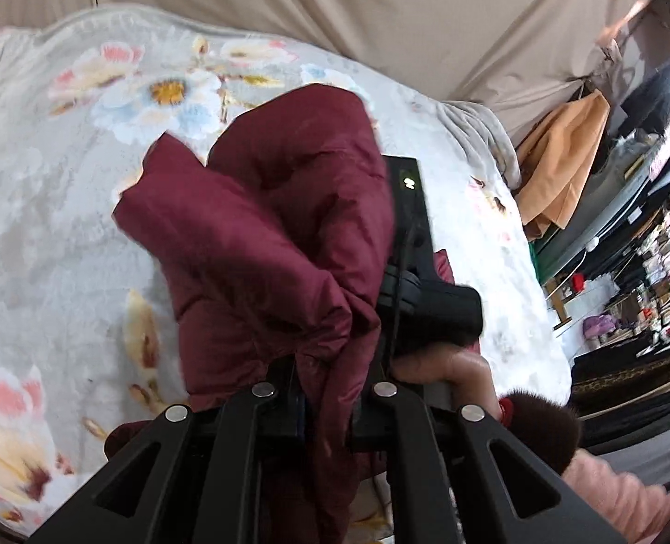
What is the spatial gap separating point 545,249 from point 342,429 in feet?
3.782

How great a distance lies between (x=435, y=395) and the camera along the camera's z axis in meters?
0.143

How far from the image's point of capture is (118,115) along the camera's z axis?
0.948 ft

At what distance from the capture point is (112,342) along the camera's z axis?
0.204 metres

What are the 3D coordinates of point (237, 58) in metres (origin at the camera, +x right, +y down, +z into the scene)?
(-0.187, -0.417, 0.414)

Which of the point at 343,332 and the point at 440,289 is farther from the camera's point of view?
the point at 440,289

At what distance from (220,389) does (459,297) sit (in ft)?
0.391

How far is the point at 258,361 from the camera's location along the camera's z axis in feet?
0.371

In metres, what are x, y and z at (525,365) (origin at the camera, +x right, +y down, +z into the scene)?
(0.383, 0.190, 0.455)

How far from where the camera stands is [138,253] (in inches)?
9.83

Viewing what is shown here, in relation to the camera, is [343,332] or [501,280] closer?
[343,332]

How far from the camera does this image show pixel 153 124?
12.47 inches

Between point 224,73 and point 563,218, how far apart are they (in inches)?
40.20

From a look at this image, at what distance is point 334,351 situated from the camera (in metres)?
0.089

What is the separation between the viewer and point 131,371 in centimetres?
20.3

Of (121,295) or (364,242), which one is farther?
(121,295)

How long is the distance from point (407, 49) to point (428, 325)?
0.722 m
